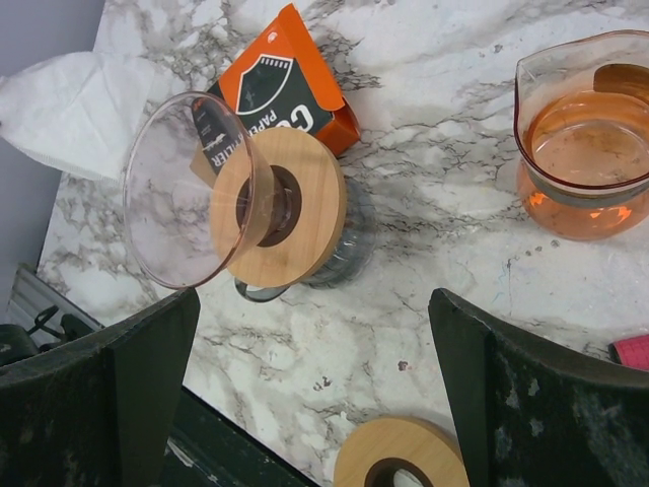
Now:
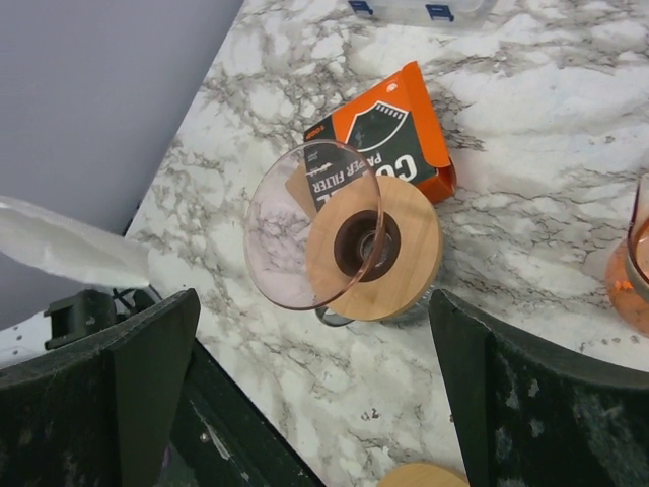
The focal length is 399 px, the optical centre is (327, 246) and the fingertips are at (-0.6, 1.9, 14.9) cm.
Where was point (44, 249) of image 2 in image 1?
out of view
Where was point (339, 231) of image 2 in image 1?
[238, 199]
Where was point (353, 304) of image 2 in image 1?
[267, 271]
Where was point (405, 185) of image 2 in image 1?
[296, 133]
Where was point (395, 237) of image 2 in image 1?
[296, 191]
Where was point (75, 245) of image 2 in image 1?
out of view
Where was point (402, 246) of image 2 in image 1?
[303, 198]
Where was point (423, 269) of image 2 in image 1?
[328, 217]
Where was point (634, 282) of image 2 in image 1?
[543, 188]
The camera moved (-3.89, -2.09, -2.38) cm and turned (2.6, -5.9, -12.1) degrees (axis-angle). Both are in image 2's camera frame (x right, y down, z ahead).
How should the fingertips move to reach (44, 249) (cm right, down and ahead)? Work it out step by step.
Same point in image 1: out of view, so can't triangulate
Depth by eye ≈ 17.9 cm
Right of the camera ≈ -12.9 cm
Down from the camera ≈ 0.1 cm
Offset = (right, down, depth) - fingertips = (-12.9, 0.1, 17.9) - (-0.6, 1.9, 14.9) = (-12.3, -1.8, 3.0) cm
If I closed now, would that point be between the fingertips? no
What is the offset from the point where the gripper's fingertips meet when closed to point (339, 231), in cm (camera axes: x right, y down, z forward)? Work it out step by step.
Same point in image 1: (238, 199)
Lens distortion: small
With the camera's turn undone = (238, 199) rotated by (-2.6, 5.9, 12.1) degrees = (290, 205)
Parallax in x = 290 - 339 = -49 px
Pixels from centre = 290 - 327 = -37 px
Depth = (focal length × move right - pixels from centre × move ahead) / parallax = (399 × (-3.89) - (-37) × (-2.38)) / (-49) = (-1552.11 - 88.06) / (-49) = -1640.17 / (-49) = 33.5 cm
Right of the camera = (x - centre x) × depth / focal length = (339 - 327) × 33.5 / 399 = 1.0 cm
Down from the camera = (y - centre y) × depth / focal length = (231 - 246) × 33.5 / 399 = -1.3 cm
Offset = (right, down, depth) - fingertips = (1.0, -1.3, 33.5) - (-0.6, 1.9, 14.9) = (1.6, -3.2, 18.6) cm
If I closed now, would that point be between the fingertips? no
